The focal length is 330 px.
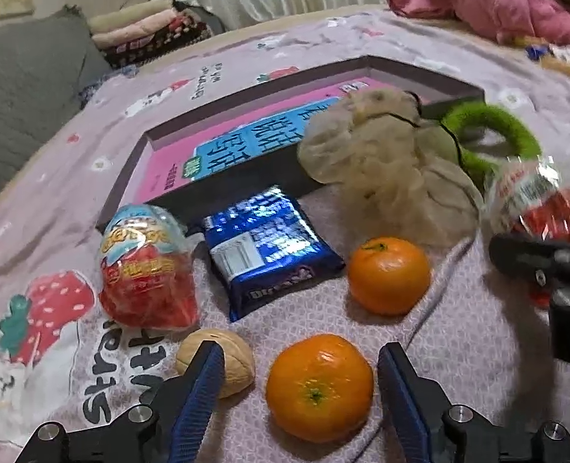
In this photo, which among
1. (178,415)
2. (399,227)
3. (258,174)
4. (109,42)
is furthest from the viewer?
(109,42)

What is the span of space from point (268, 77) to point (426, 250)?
0.463 m

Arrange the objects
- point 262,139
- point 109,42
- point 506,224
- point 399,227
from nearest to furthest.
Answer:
point 506,224
point 399,227
point 262,139
point 109,42

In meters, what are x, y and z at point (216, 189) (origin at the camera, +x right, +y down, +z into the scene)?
(-0.043, -0.027, 0.206)

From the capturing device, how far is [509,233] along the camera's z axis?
0.121m

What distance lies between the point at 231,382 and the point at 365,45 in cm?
63.0

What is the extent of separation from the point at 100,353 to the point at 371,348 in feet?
0.472

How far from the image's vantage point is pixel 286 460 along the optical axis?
101mm

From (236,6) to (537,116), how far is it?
107.04 inches

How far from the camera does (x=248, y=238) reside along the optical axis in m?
0.171

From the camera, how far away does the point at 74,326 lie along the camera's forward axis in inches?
7.02

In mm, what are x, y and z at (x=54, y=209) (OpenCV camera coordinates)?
(-281, -33, 336)

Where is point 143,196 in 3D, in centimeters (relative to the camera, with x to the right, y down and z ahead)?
(-13.0, -3.4, 28.7)

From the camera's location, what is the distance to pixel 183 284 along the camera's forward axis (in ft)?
0.539

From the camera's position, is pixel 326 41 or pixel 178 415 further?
pixel 326 41

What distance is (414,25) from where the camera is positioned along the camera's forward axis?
0.600m

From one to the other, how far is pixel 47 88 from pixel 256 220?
51.44 inches

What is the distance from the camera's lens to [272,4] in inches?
91.04

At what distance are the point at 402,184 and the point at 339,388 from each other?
10.1cm

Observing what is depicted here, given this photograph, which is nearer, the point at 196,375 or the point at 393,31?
the point at 196,375

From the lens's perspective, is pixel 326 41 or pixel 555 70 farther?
pixel 326 41

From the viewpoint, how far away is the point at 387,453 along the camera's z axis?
9.6 cm

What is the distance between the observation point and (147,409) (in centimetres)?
7.3
